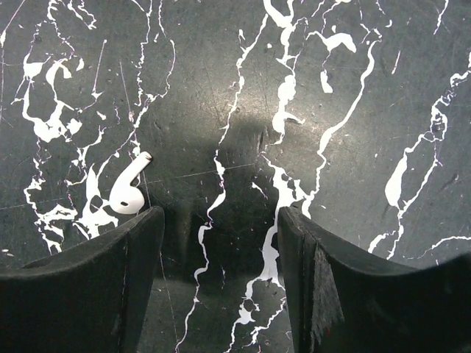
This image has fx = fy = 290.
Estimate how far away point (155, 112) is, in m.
0.15
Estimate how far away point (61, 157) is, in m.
0.15
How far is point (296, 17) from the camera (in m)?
0.14
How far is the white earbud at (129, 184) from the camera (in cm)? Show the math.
Actual span ≈ 2.8 cm
Edge pixels: (124, 213), (134, 159)
Span in the image = √((134 - 124)² + (213 - 159)²) = 55 px
Depth = focal length · actual span / span in the image = 290 · 2.8 / 55 = 14.8 cm
